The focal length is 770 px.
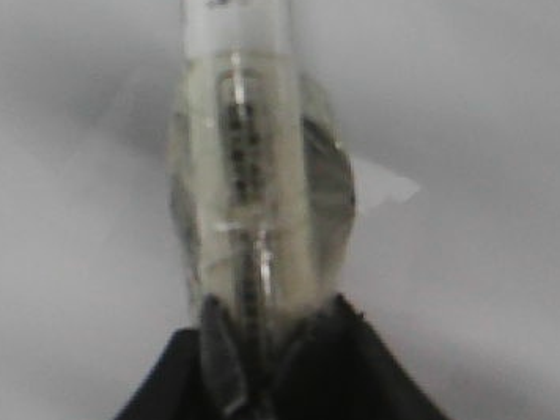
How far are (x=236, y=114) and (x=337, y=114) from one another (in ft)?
0.179

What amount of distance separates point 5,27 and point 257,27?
8.7cm

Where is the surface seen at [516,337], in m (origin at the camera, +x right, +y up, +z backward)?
(0.054, -0.029, -0.181)

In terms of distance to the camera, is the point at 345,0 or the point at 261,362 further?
the point at 345,0

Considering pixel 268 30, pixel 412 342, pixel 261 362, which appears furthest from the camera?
pixel 412 342

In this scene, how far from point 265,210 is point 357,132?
0.062 meters

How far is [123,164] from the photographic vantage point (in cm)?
18.9

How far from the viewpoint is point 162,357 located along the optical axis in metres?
0.111

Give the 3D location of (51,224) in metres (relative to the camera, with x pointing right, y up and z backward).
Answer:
(-0.061, -0.004, -0.206)

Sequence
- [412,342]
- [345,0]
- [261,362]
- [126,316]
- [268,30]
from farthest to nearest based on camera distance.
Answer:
[126,316] > [412,342] > [345,0] > [268,30] > [261,362]

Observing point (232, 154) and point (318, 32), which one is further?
point (318, 32)

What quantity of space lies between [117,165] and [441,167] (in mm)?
78

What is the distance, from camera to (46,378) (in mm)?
240

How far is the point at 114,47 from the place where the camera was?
174 mm

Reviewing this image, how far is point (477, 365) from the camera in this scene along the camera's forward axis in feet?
0.618

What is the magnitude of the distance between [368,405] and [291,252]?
29mm

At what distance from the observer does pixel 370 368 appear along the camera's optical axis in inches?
4.02

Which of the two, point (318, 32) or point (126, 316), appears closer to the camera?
point (318, 32)

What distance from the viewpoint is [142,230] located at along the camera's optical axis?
0.648 feet

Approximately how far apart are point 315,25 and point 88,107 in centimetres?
5.9

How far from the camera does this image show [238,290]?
114mm

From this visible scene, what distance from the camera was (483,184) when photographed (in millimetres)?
167

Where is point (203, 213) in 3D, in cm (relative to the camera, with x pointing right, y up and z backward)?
(-1.2, 0.0, -11.8)
